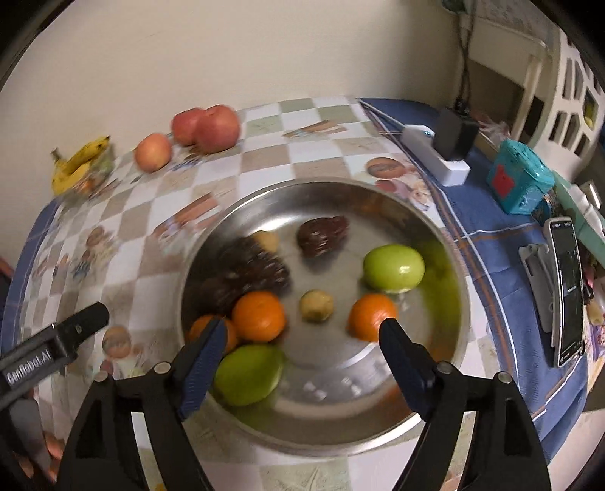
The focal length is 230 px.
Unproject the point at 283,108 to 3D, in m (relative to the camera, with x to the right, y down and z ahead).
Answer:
(-0.035, -0.290, 0.375)

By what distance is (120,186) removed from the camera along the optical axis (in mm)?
322

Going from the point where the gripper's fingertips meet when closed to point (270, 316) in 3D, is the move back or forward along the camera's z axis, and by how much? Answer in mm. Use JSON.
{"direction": "forward", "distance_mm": 28}

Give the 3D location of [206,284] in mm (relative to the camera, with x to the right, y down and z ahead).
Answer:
(-76, 20, 174)

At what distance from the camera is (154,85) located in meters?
0.301

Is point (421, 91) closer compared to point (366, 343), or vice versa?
point (366, 343)

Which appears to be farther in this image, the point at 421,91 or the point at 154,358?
the point at 421,91

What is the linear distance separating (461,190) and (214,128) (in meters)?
0.353

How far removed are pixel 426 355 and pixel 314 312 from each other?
100 mm

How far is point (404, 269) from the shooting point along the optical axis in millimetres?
162

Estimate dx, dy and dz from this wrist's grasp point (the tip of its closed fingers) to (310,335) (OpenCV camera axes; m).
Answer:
(0.006, 0.023, 0.047)

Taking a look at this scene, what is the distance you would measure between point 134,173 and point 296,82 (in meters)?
0.368

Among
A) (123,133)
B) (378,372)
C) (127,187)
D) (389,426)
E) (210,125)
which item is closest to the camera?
(389,426)

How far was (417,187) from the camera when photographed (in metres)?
0.237

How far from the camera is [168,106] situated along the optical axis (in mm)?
353

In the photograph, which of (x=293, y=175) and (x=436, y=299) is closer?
(x=436, y=299)

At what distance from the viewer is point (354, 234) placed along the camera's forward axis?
0.715 ft

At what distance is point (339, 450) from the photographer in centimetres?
10.2

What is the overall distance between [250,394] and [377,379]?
94mm

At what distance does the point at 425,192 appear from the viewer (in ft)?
0.764

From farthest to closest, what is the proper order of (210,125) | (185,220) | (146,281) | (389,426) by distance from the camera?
1. (210,125)
2. (185,220)
3. (146,281)
4. (389,426)

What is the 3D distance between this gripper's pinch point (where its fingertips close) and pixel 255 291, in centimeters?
6.1

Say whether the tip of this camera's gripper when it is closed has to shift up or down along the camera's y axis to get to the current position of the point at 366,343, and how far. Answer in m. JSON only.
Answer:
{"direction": "down", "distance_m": 0.029}

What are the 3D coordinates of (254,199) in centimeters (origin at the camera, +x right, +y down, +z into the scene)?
(-4.5, -5.7, 21.4)

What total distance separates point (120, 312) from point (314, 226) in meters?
0.232

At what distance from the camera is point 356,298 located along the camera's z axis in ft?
0.618

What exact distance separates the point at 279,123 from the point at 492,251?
37.4 centimetres
